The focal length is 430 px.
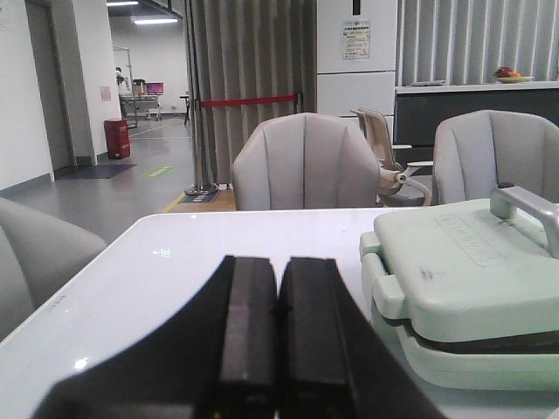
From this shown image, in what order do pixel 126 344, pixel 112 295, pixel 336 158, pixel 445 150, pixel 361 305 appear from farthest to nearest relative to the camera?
pixel 336 158 > pixel 445 150 > pixel 112 295 > pixel 361 305 > pixel 126 344

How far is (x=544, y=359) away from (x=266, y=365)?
1.166 ft

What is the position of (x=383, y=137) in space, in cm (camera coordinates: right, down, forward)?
(50.5, -25.8, 210.6)

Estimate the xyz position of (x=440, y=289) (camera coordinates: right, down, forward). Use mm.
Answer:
(136, 84, 366)

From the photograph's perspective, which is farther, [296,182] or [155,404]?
[296,182]

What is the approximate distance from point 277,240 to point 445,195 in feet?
2.289

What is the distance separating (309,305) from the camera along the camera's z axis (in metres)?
0.093

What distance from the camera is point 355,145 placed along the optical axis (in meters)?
1.432

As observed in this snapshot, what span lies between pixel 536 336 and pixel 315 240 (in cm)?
45.6

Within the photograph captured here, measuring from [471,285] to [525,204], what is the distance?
118mm

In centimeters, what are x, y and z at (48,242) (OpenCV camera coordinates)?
(-38.5, 8.7, 71.7)

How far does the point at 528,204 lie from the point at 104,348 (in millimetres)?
468

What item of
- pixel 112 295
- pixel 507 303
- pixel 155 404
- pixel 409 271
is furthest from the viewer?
pixel 112 295

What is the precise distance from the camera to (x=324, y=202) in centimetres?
150.5

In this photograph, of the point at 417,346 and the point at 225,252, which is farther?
the point at 225,252

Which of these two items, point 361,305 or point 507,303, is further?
point 361,305

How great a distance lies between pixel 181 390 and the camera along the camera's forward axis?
0.212 feet

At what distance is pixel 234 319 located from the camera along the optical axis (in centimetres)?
8.9

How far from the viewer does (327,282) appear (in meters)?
0.103

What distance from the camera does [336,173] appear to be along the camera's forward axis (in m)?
1.475

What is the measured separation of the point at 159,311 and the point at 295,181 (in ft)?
3.330

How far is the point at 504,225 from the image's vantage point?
0.466 m

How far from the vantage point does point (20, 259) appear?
0.688 m
